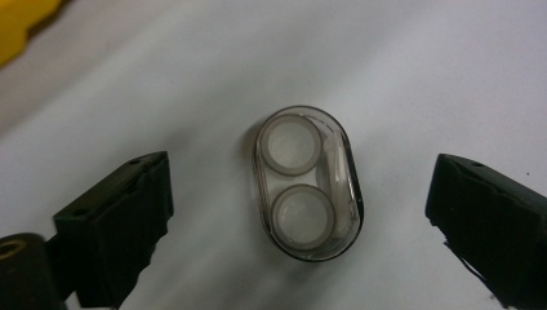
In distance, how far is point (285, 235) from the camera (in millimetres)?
109

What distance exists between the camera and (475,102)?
5.56 inches

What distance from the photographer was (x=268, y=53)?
14.2 centimetres

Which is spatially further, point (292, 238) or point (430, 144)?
point (430, 144)

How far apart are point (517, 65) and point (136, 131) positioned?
0.647 ft

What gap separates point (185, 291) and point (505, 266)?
11.1 centimetres

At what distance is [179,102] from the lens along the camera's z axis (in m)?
0.135

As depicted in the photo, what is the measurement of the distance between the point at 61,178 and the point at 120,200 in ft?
0.269

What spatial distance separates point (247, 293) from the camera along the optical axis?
12.0cm

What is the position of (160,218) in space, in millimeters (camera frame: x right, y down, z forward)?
(-35, 19, 86)

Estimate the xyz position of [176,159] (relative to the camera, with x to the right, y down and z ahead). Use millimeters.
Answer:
(-45, 2, 129)

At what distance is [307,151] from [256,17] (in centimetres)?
8.0

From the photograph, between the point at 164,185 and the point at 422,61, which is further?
the point at 422,61

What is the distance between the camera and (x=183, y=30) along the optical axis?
0.142 m

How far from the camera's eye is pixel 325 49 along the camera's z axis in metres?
0.143

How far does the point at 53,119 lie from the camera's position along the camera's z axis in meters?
0.131

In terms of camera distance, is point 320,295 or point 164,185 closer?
point 164,185

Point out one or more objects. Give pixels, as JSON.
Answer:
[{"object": "small clear oval case", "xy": [308, 185]}]
